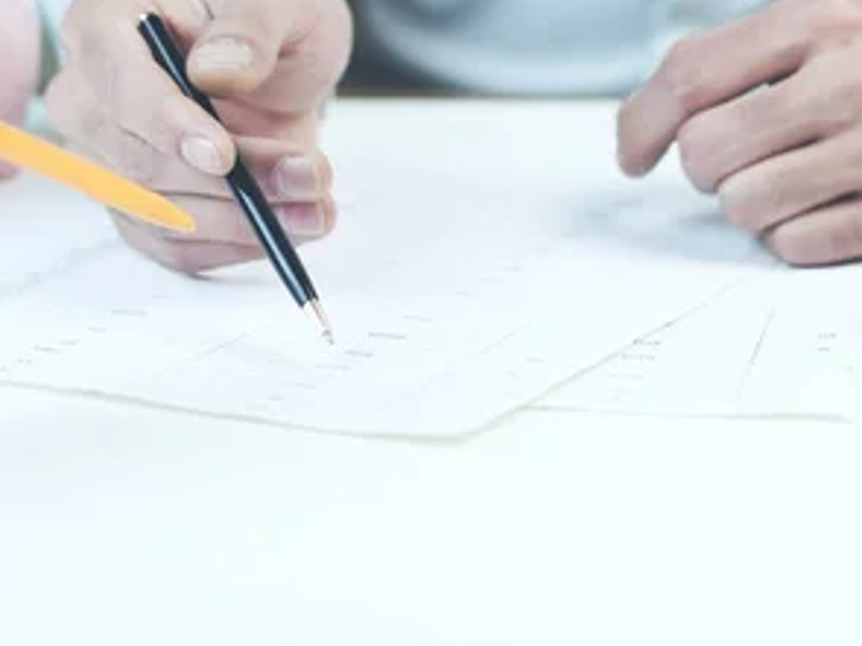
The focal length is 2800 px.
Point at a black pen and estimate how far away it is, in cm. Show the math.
Position in the image: (243, 185)
Endpoints: (147, 16), (334, 343)
Size in the image = √((334 - 147)² + (343 - 16)²) = 377 px
Real size ≈ 12.8 cm
Distance from the camera = focal length × real size / size in the image = 2800 × 12.8 / 377 = 95.1 cm
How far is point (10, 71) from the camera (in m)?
1.164
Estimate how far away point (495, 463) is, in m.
0.817
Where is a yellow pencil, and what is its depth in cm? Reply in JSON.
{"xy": [68, 171], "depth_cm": 83.1}
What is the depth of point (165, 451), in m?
0.831
